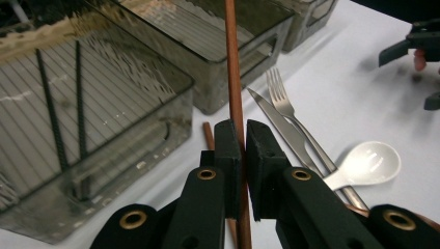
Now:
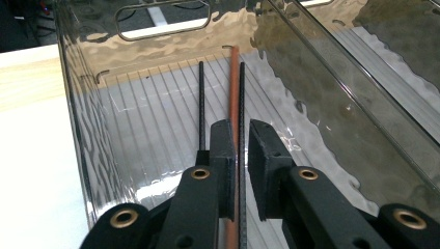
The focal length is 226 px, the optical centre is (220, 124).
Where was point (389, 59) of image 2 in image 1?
[198, 13]
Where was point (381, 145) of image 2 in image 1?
[136, 44]
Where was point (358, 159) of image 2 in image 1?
[140, 61]
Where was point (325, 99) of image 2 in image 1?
[113, 34]
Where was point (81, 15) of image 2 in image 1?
out of view
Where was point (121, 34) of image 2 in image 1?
out of view
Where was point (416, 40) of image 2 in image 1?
out of view
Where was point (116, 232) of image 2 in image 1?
on the gripper
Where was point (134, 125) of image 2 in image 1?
out of view
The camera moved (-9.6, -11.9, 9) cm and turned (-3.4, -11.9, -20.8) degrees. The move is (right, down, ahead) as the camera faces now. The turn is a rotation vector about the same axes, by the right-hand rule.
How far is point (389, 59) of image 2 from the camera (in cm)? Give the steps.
In image 1: (198, 13)
Lens distortion: small
Without the rotation = (198, 13) rotated by (3.4, 11.9, 20.8) degrees = (290, 2)
Disparity in x = 290 - 389 = -99 px
Pixels from centre = 290 - 220 = 70 px
Depth = (focal length * move right - pixels from centre * move ahead) / disparity = (226 * (-9.6) - 70 * 9) / (-99) = (-2169.6 - 630) / (-99) = -2799.6 / (-99) = 28.3 cm
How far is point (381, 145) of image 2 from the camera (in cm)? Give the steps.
In image 1: (136, 44)
Lens distortion: small
Without the rotation = (136, 44) rotated by (3.4, 11.9, 20.8) degrees = (219, 16)
Disparity in x = 219 - 381 = -162 px
Pixels from centre = 219 - 220 = -1 px
Depth = (focal length * move right - pixels from centre * move ahead) / disparity = (226 * (-9.6) - (-1) * 9) / (-162) = (-2169.6 - (-9)) / (-162) = -2160.6 / (-162) = 13.3 cm
